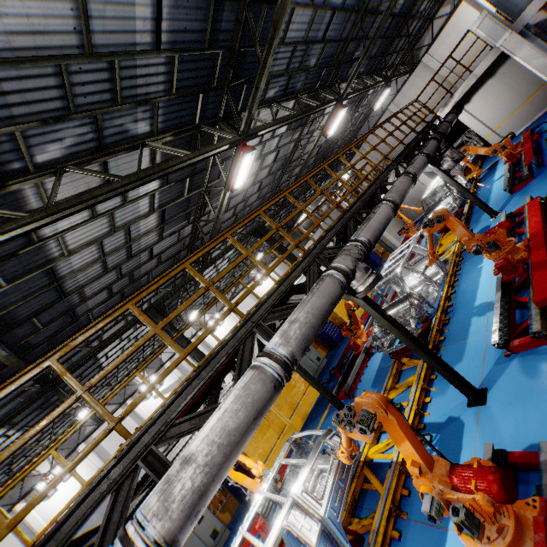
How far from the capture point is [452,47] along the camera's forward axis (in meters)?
20.7

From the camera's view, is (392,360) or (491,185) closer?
(392,360)

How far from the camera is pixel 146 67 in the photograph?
222 inches

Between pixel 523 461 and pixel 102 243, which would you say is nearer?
pixel 523 461

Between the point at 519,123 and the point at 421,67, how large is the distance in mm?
11131

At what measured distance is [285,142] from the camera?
14352 millimetres

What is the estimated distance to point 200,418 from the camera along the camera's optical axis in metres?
3.26

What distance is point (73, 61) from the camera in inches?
177

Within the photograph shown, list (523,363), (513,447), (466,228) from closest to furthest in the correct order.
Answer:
(513,447) → (523,363) → (466,228)

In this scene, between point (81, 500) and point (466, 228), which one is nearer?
point (81, 500)

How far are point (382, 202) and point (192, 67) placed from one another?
556 cm

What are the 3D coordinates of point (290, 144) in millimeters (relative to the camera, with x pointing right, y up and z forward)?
(926, 7150, 15203)

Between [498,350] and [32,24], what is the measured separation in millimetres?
9588

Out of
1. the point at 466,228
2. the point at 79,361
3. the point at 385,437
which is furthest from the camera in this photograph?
the point at 79,361

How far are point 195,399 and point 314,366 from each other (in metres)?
10.4

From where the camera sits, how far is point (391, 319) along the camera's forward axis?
523 centimetres

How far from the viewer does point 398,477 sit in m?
5.19

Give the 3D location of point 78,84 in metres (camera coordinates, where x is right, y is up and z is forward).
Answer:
(-3.46, 3.36, 4.85)

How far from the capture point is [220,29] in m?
6.42

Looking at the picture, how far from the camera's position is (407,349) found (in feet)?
25.0

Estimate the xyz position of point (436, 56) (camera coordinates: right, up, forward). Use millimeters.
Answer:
(12781, 17007, 21469)

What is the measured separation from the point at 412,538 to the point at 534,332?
3.96 metres

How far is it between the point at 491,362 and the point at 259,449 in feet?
26.6
